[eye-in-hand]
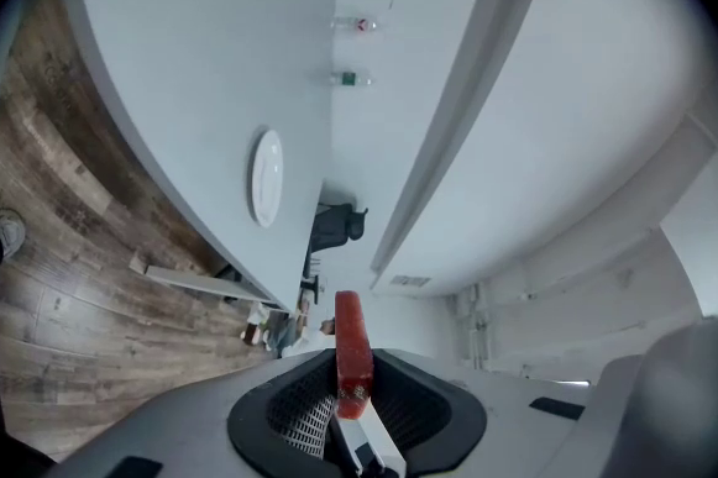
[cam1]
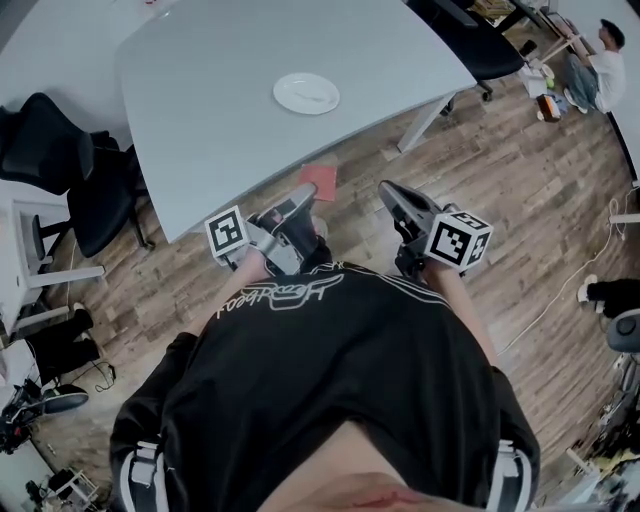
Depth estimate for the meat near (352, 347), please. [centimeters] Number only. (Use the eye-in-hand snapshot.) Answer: 9.9
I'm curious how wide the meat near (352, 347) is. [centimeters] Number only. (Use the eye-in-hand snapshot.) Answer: 1.9
